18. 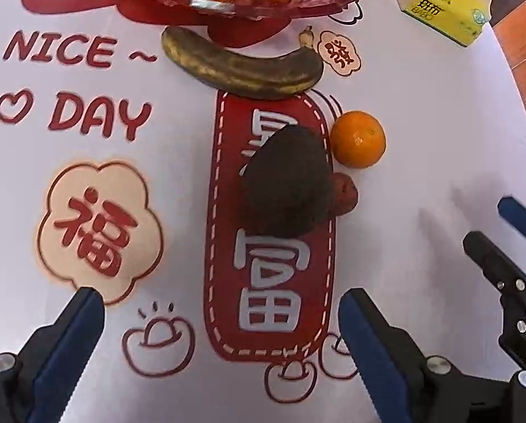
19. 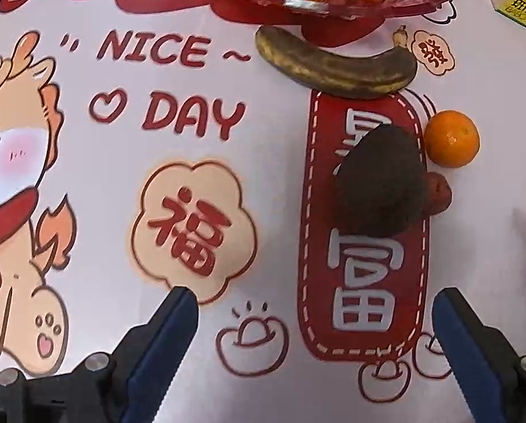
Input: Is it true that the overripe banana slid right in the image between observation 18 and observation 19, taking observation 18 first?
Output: yes
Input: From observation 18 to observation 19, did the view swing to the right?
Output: no
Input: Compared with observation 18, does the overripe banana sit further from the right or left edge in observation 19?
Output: left
